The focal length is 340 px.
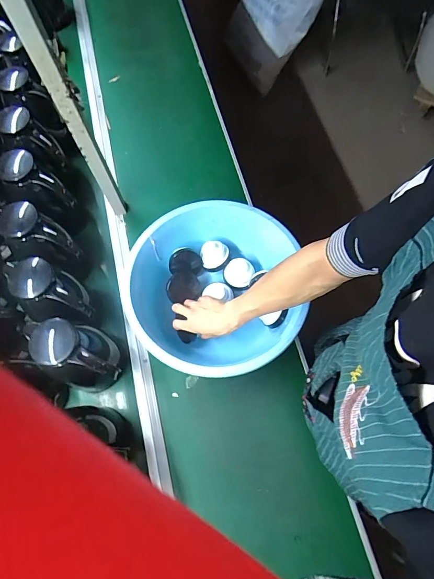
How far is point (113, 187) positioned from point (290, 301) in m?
0.54

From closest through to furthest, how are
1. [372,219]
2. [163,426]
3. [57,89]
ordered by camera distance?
[372,219] < [57,89] < [163,426]

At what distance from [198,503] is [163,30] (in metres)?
1.38

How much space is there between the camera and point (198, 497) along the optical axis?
2.158 ft

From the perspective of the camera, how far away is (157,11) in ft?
3.54

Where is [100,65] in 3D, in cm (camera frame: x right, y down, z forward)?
(-39.2, -74.9, 115.1)

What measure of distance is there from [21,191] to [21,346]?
33.7 centimetres

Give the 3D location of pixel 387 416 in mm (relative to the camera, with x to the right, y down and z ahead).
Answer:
(147, 110, 297)

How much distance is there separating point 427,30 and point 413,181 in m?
2.32

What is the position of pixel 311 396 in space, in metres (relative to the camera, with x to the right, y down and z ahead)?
(0.157, 0.178, 0.571)

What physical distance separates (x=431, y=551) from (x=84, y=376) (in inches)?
25.14

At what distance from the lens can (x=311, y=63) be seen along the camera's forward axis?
87.41 inches

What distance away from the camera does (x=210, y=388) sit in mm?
744

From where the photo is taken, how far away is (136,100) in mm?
1102

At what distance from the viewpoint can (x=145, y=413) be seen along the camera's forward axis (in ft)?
2.51

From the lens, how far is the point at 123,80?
3.661ft

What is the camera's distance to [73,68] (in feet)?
3.83

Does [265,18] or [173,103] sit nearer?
[173,103]

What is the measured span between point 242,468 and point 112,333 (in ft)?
1.34

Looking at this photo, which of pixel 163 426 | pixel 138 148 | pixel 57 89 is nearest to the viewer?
pixel 57 89

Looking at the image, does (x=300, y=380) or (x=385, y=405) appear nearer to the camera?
(x=385, y=405)

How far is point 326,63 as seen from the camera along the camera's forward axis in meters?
2.22

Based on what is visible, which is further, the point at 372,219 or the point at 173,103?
the point at 173,103
